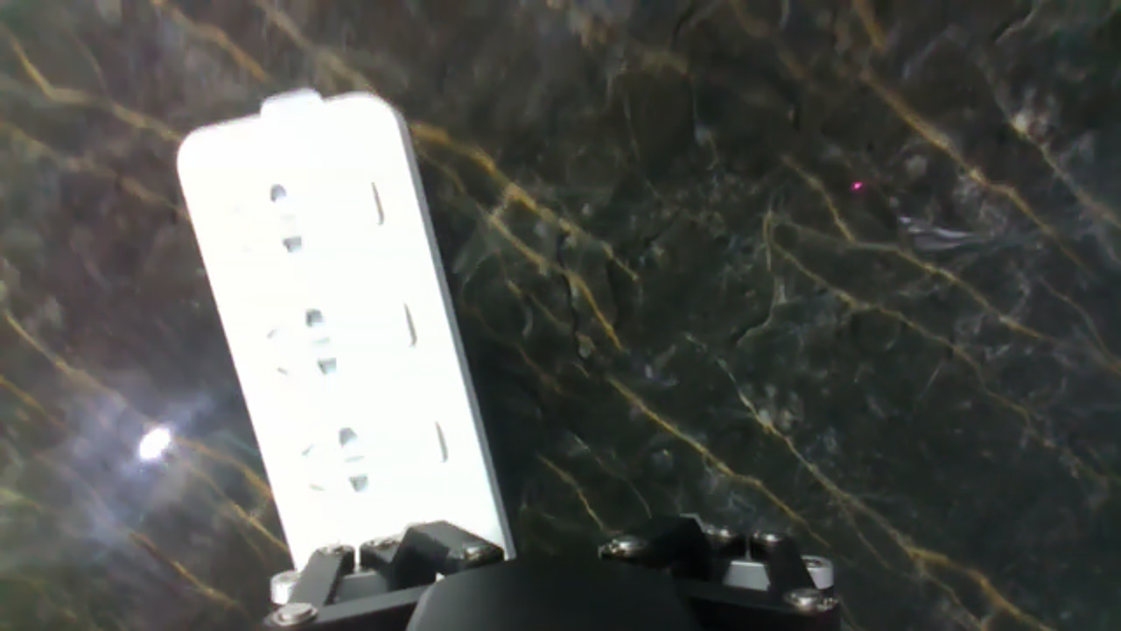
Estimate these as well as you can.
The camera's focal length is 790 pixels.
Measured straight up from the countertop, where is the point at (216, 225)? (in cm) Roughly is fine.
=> 3
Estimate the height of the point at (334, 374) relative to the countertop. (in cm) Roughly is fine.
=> 3
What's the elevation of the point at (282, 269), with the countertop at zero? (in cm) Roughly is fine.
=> 3
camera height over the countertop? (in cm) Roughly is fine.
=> 30
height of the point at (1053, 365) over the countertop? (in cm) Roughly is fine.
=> 0
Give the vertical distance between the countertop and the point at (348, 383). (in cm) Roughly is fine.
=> 3
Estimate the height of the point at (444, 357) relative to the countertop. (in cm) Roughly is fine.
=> 3
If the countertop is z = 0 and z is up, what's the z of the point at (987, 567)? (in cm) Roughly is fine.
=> 0
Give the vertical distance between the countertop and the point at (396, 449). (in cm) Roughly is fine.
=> 3
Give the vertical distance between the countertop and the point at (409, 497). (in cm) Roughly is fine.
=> 3
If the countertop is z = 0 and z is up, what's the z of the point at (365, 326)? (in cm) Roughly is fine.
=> 3
